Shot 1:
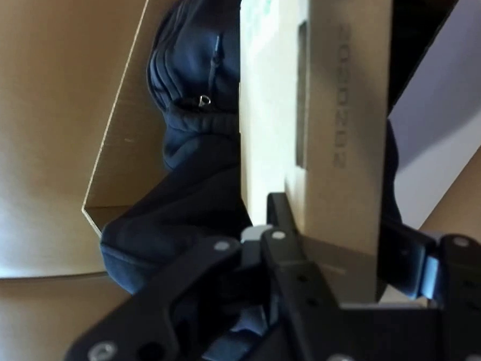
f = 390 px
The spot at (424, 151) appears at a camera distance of 13.3 inches.
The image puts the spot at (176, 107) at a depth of 17.8 inches.
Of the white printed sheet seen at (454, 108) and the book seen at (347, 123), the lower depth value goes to the book.
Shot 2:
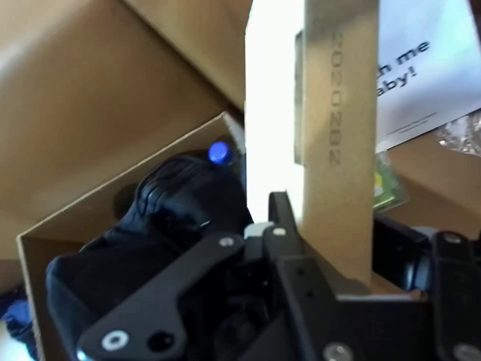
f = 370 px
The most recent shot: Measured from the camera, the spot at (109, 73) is 17.4 inches away.
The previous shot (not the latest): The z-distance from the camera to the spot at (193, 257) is 4.5 inches.
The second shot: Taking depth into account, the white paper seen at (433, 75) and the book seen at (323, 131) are 18.3 inches apart.
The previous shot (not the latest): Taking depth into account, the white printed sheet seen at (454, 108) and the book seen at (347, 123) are 9.9 inches apart.
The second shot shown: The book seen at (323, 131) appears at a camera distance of 4.9 inches.
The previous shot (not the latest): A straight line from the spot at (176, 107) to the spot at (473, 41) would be 11.7 inches long.
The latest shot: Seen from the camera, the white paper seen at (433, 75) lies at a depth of 19.8 inches.
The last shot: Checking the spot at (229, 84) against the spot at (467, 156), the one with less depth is the spot at (229, 84).
